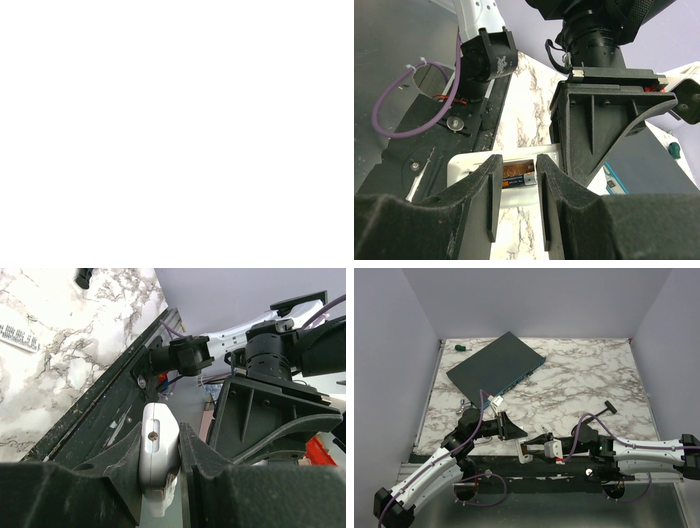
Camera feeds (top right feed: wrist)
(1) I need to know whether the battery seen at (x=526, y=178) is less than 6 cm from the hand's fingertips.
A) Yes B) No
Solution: A
